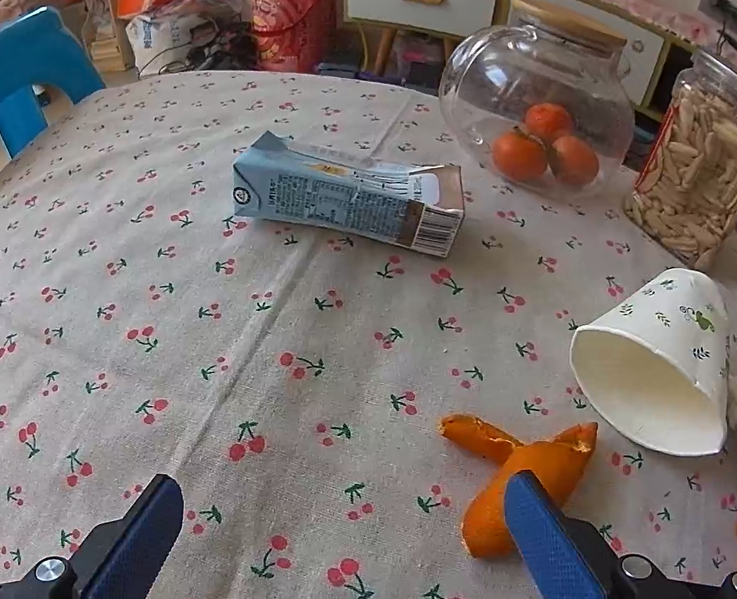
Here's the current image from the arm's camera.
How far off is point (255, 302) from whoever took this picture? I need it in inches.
~8.0 in

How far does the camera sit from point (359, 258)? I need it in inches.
~9.0 in

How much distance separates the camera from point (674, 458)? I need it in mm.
~167 mm

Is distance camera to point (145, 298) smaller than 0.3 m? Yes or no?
Yes

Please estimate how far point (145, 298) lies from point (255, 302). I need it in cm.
~6.1 cm

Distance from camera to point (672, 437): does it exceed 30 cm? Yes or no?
No

